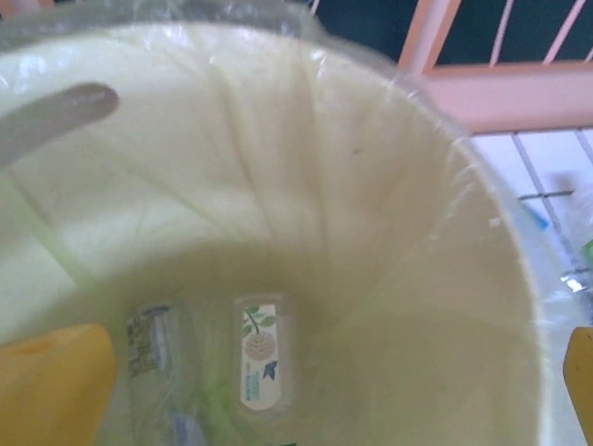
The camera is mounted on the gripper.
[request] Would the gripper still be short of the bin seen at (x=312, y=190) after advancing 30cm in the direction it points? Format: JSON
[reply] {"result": false}
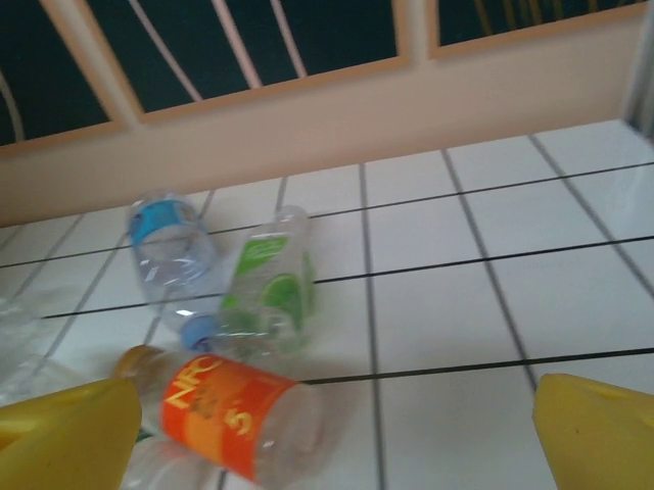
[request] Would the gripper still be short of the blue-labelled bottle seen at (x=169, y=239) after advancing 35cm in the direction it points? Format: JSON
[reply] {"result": false}
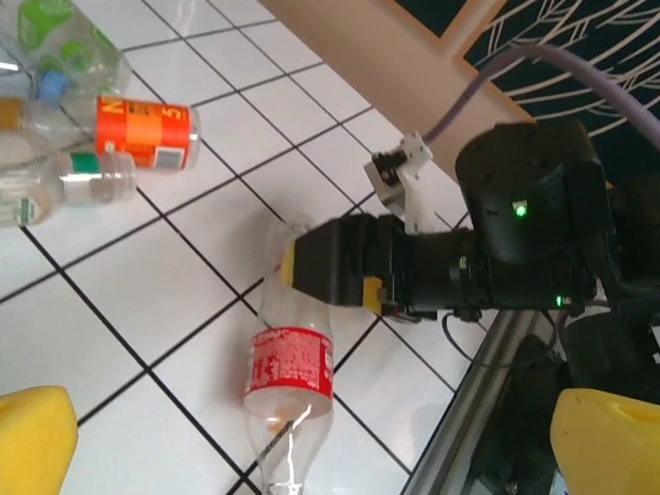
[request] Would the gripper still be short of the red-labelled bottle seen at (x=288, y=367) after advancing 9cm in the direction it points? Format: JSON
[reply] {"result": true}
